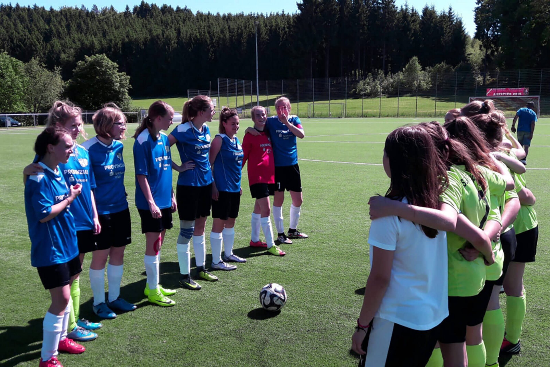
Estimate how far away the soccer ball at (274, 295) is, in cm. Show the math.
Endpoints: (273, 283), (273, 311)
True span ≈ 28.9 cm
Apparent span = 311 − 283 = 28 px
Focal length ≈ 430 px
Depth = focal length × true span ÷ apparent span = 430 × 28.9 ÷ 28 = 443.8 cm
